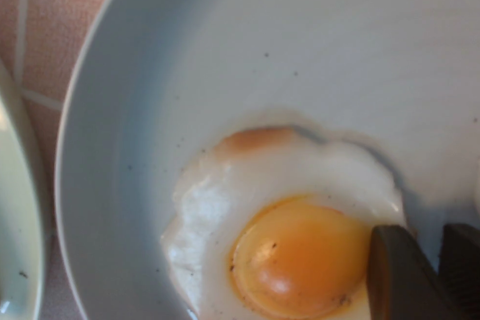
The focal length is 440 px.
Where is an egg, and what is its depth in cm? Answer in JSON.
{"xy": [284, 195], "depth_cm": 11.4}
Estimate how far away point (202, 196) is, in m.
0.116
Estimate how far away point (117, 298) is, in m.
0.123
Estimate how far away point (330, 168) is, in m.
0.113
